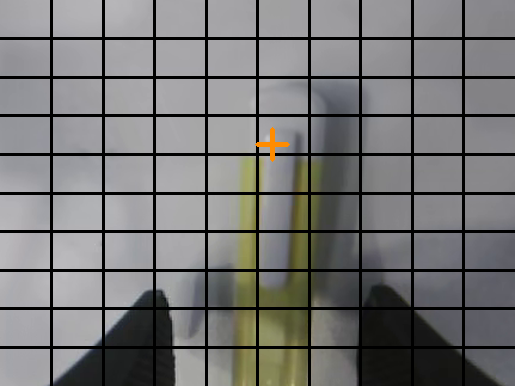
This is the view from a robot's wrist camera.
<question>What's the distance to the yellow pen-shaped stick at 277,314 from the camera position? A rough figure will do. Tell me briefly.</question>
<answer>I'd say 11 centimetres.</answer>
